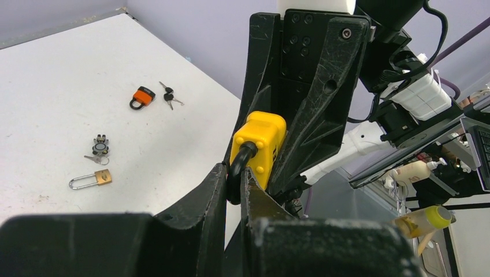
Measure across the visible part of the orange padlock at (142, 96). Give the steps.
Physical size ≈ 6.6 cm
Edge pixels: (134, 108), (149, 89)
Size in the image = √((149 − 134)² + (108 − 89)²) = 24 px
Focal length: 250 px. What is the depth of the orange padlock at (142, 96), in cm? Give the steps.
Distance from the camera = focal length × physical size / size in the image = 250 × 6.6 / 24 = 68.8 cm
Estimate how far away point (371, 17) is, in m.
0.215
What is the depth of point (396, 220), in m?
0.850
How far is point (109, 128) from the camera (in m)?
0.595
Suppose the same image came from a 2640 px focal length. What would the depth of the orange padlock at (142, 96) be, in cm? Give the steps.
Distance from the camera = focal length × physical size / size in the image = 2640 × 6.6 / 24 = 726.0 cm
